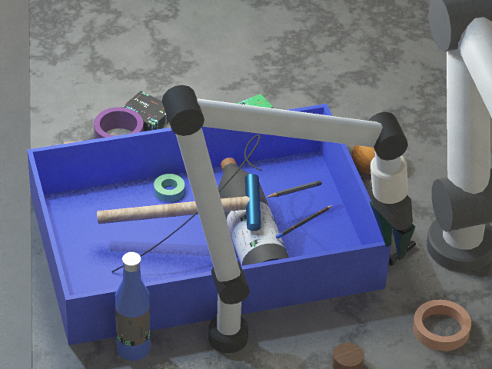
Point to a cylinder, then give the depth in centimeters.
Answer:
[347,357], 296.7 centimeters

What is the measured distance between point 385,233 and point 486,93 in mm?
310

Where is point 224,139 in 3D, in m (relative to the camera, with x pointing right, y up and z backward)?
(-0.043, 0.089, -3.308)

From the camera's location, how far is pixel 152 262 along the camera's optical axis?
3.158 m

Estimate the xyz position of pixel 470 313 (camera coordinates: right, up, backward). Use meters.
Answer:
(0.416, -0.238, -3.094)

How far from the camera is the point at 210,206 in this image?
275.3 centimetres

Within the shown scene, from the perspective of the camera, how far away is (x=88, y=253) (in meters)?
3.170

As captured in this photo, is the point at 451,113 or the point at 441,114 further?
the point at 441,114

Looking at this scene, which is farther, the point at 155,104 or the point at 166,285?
the point at 155,104

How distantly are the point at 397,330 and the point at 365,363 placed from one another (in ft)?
0.331

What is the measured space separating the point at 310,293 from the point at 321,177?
0.338m

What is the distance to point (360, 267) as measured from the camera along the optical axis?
3.072m

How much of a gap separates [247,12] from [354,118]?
413 mm

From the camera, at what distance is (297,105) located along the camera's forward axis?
11.494 ft

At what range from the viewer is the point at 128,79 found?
3.547m

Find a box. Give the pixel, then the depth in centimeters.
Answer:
(148, 111), 343.2 centimeters

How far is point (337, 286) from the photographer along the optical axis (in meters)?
3.092

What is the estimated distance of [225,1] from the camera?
3.755 meters
